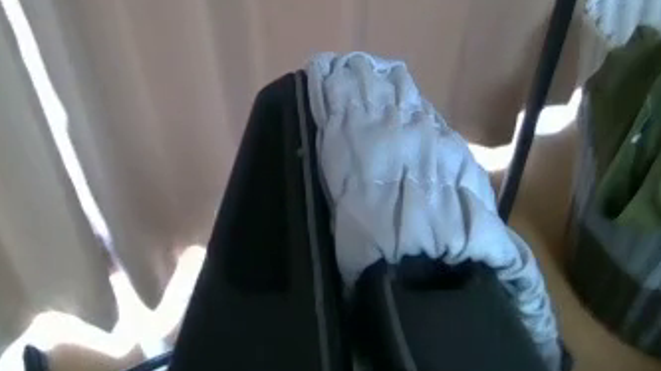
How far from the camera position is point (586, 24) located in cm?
88.7

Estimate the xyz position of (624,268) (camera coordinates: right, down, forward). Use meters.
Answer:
(0.405, 0.113, 0.950)

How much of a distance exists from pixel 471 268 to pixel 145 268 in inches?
38.57

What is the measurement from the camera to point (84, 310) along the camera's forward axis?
3.250 feet

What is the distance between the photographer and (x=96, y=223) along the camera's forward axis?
0.86 meters

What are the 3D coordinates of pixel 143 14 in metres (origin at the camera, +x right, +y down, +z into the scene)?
(-0.216, -0.197, 0.712)

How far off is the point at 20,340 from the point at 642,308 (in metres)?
0.94

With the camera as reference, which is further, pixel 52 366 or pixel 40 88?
pixel 52 366

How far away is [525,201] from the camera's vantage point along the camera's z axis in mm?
1218

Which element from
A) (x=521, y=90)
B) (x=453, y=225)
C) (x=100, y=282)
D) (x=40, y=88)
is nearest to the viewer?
(x=453, y=225)

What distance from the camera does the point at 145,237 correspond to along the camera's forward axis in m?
0.96

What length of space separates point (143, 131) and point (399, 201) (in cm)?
80.8

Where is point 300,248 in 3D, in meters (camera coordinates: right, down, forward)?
(-0.004, 0.007, 0.072)

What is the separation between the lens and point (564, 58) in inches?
44.38

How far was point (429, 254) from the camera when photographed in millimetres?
74

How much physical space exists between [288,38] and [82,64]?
273mm

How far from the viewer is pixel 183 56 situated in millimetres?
759

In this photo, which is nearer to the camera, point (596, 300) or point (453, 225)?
point (453, 225)

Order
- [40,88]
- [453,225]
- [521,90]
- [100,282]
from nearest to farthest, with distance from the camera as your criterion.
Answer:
[453,225] < [40,88] < [100,282] < [521,90]

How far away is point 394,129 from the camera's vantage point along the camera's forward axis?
0.289 feet

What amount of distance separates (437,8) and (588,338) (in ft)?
1.85

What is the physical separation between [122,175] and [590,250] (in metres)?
0.69

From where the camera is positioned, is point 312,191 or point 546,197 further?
point 546,197
